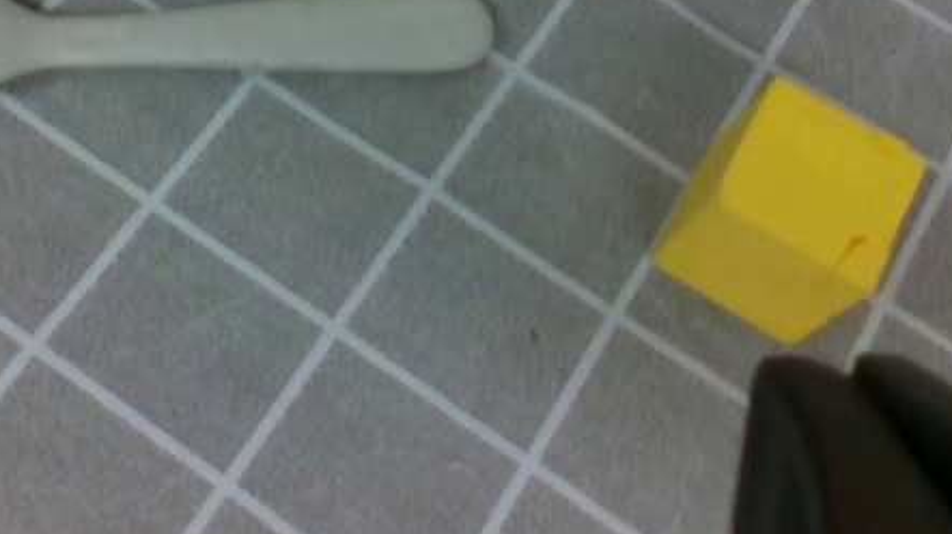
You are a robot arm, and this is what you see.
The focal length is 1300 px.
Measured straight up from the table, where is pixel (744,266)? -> Approx. 2.0 centimeters.
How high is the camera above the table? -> Approx. 26.2 centimeters.
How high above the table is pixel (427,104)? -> Approx. 0.0 centimeters.
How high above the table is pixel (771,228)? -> Approx. 3.6 centimeters.
